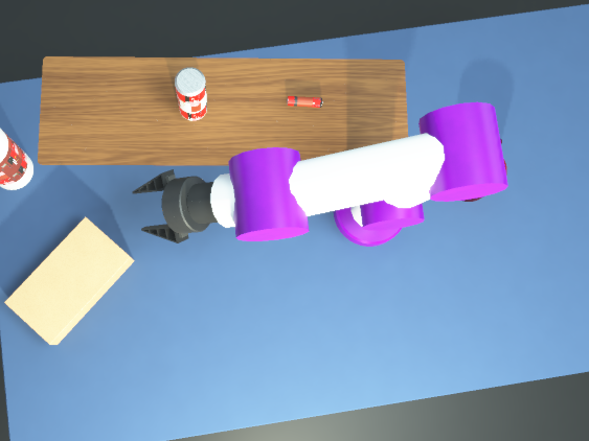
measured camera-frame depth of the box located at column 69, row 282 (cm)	115
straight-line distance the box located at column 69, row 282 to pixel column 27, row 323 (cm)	10
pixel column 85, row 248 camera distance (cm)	117
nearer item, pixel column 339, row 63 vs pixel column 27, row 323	pixel column 27, row 323
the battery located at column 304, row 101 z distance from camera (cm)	129
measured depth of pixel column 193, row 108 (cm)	121
